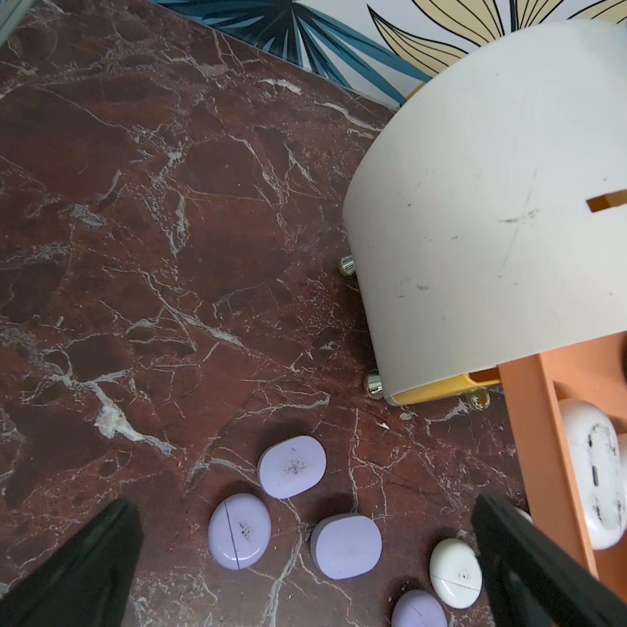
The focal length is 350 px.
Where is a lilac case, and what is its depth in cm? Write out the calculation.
Location: (239, 523)
Endpoints: (208, 533), (270, 529)
Size in the image = sqrt((270 - 208)^2 + (533 - 529)^2) = 62 px
Real size ≈ 4.9 cm
Distance = focal length * real size / size in the image = 350 * 4.9 / 62 = 27.7 cm
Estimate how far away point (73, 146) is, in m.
0.353
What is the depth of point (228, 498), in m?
0.284
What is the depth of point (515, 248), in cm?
17.7
